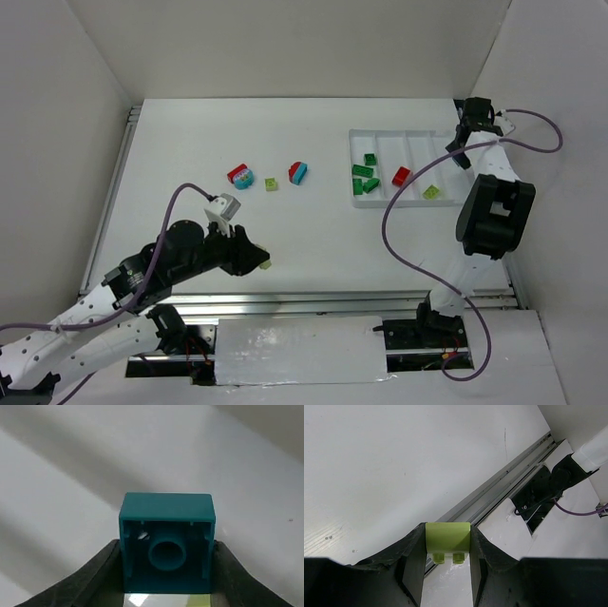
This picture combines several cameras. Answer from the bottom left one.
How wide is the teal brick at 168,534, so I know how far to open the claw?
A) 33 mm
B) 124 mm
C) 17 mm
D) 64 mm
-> A) 33 mm
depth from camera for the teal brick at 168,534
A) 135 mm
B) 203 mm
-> A) 135 mm
